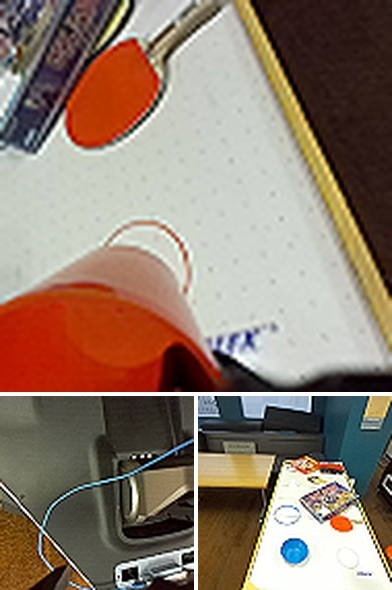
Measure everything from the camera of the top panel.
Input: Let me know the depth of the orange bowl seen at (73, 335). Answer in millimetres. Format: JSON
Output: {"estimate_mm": 150}
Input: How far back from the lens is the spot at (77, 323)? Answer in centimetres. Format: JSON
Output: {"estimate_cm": 15}
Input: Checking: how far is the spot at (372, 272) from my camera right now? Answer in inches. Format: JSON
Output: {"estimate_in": 12}
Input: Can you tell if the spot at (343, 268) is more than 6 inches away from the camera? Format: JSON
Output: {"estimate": true}
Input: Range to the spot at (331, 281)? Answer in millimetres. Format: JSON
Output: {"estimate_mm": 323}
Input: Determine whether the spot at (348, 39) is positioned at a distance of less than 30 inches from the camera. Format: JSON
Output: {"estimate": false}
